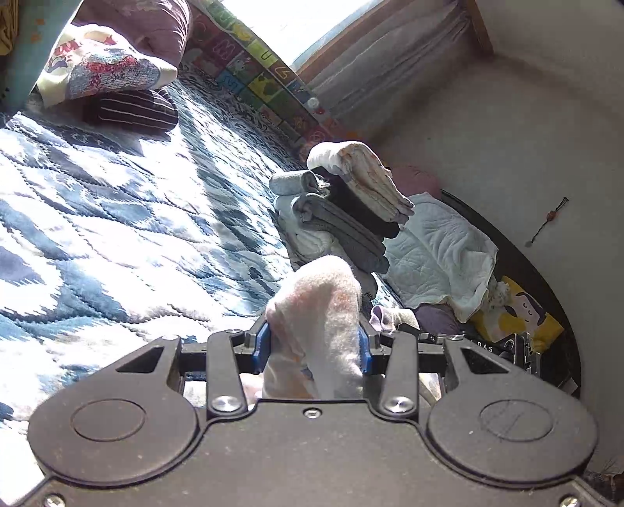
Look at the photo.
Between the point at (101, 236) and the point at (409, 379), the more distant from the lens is the point at (101, 236).
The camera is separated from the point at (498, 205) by 1367 mm.
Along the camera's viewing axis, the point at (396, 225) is 605 mm out.
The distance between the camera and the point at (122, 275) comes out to 155 mm.
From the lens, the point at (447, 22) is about 1469 mm away.
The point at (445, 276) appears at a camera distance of 1021 mm.
